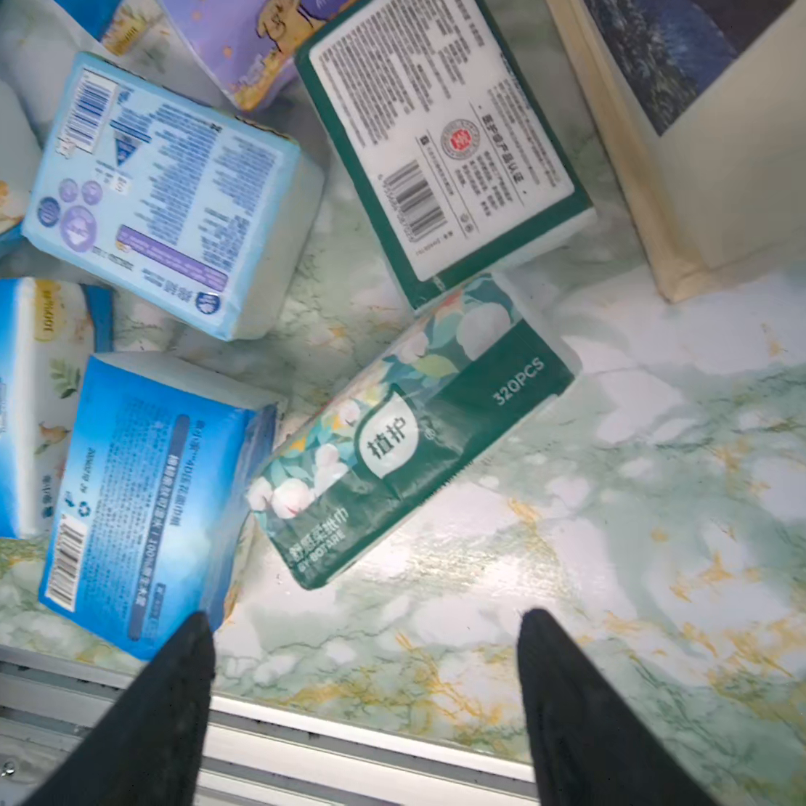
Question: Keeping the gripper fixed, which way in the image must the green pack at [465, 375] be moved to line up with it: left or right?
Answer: left

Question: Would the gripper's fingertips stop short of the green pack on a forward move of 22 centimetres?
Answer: nope

